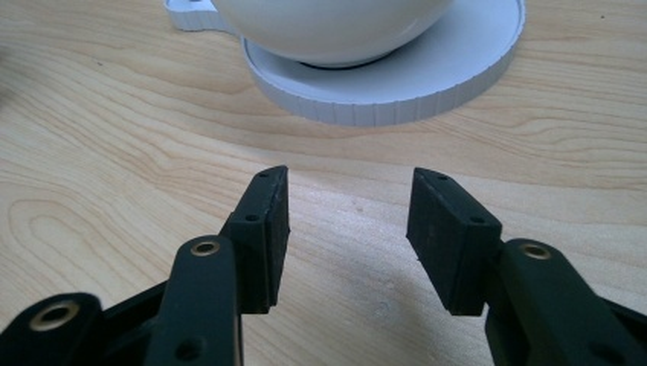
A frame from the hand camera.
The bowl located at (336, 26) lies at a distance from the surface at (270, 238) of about 9.4 centimetres.
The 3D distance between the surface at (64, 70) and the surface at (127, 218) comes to 17.2 centimetres.
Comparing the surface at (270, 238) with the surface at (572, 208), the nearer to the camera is the surface at (270, 238).
